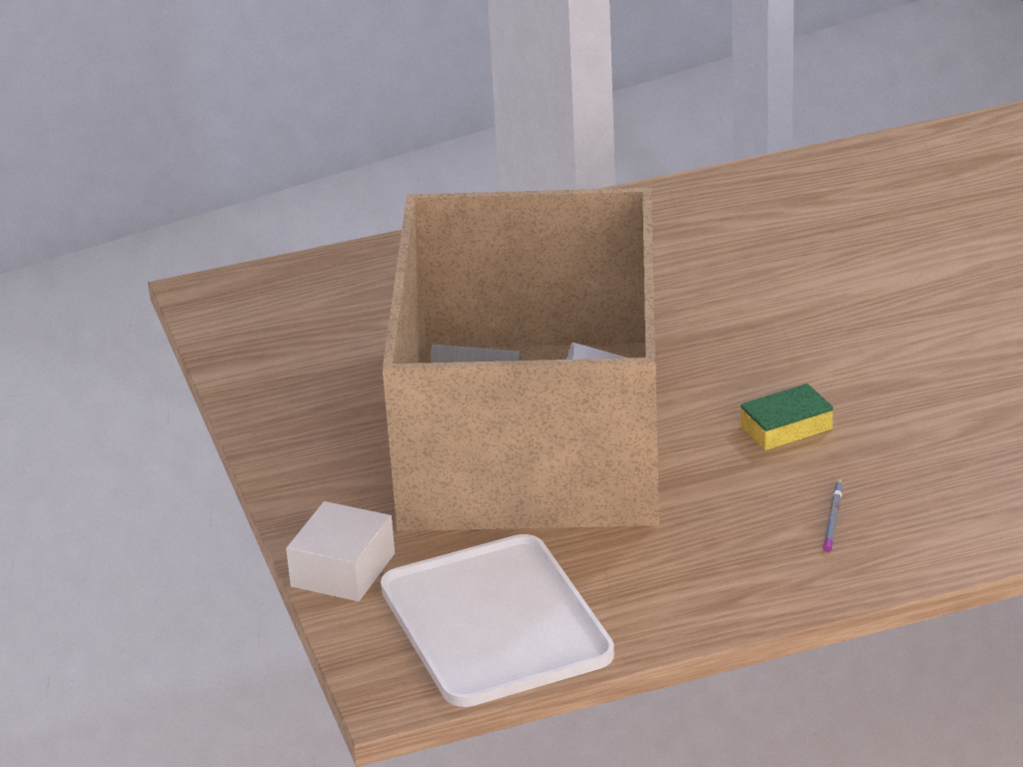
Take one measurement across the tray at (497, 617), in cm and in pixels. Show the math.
True size: about 19.8 cm
Opposite edges: (411, 643), (580, 594)
Size in pixels = sqrt((580 - 411)^2 + (643 - 594)^2) = 176 px
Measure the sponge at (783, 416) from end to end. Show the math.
True size: about 10.4 cm
Opposite edges: (744, 429), (828, 403)
Size in pixels = sqrt((828 - 744)^2 + (429 - 403)^2) = 88 px
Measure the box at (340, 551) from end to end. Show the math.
True size: about 11.3 cm
Opposite edges: (291, 541), (388, 561)
Size in pixels = sqrt((388 - 291)^2 + (561 - 541)^2) = 99 px
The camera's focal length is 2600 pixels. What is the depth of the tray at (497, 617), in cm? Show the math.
Distance from the camera = focal length * true size / size in pixels = 2600 * 19.8 / 176 = 292.5 cm
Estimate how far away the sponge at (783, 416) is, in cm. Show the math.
Distance from the camera = focal length * true size / size in pixels = 2600 * 10.4 / 88 = 307.3 cm
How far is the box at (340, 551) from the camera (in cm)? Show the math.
Distance from the camera = focal length * true size / size in pixels = 2600 * 11.3 / 99 = 296.8 cm
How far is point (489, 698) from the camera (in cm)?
271.4
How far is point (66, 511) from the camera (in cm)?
453.0
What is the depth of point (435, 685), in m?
2.742
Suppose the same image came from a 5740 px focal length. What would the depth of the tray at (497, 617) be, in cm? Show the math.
Distance from the camera = focal length * true size / size in pixels = 5740 * 19.8 / 176 = 645.8 cm
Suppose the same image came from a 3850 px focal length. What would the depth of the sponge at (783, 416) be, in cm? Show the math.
Distance from the camera = focal length * true size / size in pixels = 3850 * 10.4 / 88 = 455.0 cm
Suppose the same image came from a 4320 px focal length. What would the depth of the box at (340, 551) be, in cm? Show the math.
Distance from the camera = focal length * true size / size in pixels = 4320 * 11.3 / 99 = 493.1 cm
